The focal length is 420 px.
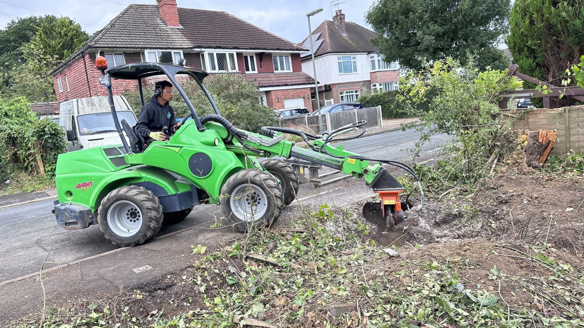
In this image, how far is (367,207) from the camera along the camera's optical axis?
19.0 ft

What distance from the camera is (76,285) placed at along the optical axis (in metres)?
4.55

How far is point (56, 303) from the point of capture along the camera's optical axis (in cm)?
411

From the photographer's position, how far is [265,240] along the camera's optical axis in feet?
17.2

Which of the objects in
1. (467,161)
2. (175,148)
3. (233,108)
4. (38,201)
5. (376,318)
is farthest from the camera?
(233,108)

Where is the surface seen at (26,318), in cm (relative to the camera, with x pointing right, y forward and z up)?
(-248, 389, -145)

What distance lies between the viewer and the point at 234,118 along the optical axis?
1653cm

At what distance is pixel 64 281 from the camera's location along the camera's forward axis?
15.4 ft

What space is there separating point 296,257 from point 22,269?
11.9ft

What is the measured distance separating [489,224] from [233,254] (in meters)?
3.39

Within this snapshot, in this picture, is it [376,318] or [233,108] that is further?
[233,108]

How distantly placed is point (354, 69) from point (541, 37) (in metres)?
32.5

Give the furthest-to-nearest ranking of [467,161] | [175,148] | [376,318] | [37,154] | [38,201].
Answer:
1. [37,154]
2. [38,201]
3. [467,161]
4. [175,148]
5. [376,318]

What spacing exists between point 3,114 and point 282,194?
39.5 feet

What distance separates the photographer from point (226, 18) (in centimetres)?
3077

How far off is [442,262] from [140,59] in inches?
911

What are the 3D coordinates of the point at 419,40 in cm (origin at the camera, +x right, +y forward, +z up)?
(829, 2700, 804)

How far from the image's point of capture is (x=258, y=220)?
18.0 feet

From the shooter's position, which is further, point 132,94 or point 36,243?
point 132,94

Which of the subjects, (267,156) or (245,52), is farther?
(245,52)

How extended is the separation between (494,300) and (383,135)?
17125mm

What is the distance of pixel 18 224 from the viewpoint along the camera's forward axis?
802 cm

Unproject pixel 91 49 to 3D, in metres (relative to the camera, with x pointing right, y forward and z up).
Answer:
(-10.42, 21.67, 5.98)
